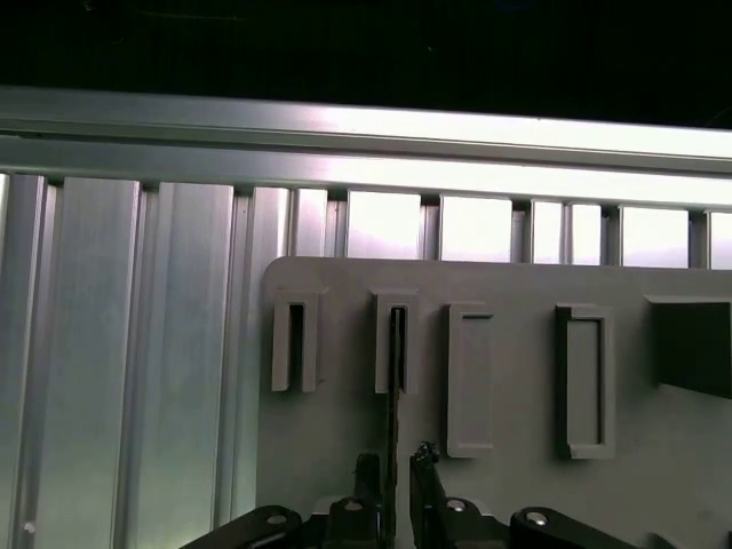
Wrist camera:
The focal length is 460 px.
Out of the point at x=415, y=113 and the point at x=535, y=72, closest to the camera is the point at x=415, y=113.
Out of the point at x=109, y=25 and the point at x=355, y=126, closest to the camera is the point at x=355, y=126.
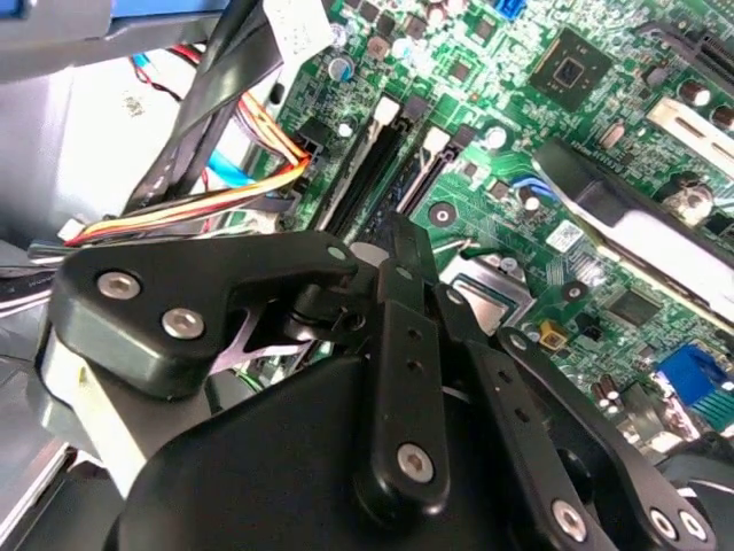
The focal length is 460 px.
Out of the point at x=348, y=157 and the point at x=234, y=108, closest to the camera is the point at x=234, y=108.
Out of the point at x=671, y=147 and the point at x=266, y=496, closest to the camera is the point at x=266, y=496.
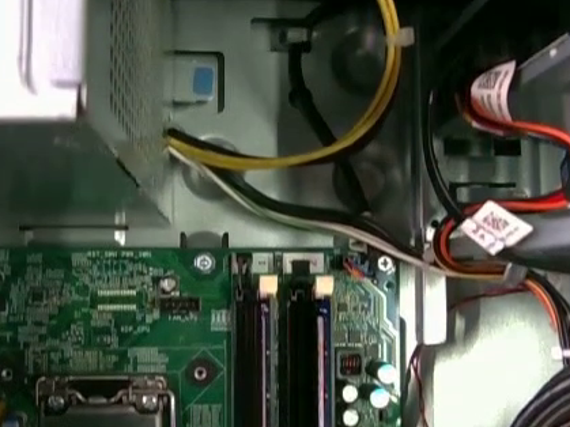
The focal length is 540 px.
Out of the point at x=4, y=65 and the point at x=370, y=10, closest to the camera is the point at x=4, y=65.
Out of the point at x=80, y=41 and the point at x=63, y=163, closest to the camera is the point at x=80, y=41.
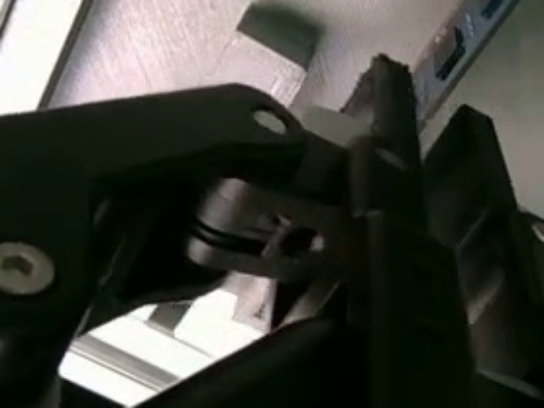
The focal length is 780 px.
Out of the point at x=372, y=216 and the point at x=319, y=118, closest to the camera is the point at x=372, y=216.
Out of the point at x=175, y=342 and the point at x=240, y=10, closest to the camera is the point at x=240, y=10.
